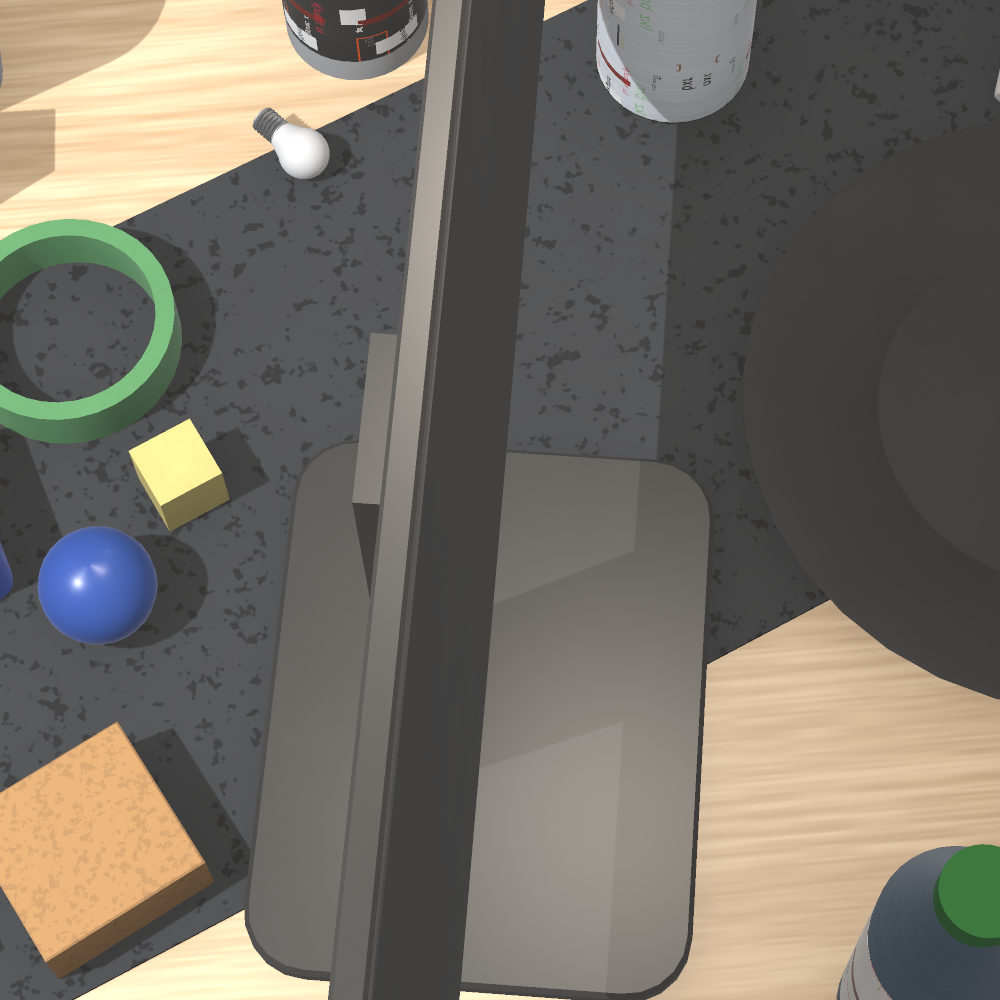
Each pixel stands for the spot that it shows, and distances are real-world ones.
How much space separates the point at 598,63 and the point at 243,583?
27.6 cm

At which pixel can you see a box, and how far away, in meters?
(93, 851), 0.988 meters

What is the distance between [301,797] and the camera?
101.6 cm

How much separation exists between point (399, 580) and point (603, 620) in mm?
484

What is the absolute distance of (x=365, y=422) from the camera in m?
0.78

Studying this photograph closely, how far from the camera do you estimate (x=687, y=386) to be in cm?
109.0

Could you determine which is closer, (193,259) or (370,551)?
(370,551)

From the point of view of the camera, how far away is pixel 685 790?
3.327 feet

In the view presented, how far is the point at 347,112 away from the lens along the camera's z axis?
1.14 m

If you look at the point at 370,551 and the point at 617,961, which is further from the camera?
the point at 617,961

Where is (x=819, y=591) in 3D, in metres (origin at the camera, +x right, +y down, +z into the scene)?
(0.127, 0.036, 1.055)

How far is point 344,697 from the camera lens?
1.03 m

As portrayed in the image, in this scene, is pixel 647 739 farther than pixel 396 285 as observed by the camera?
No

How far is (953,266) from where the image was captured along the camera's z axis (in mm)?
1103

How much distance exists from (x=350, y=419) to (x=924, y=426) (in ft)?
0.77

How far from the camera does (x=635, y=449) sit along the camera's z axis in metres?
1.08

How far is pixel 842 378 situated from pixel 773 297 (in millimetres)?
44

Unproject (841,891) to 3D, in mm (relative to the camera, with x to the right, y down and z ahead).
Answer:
(130, 150, 1010)
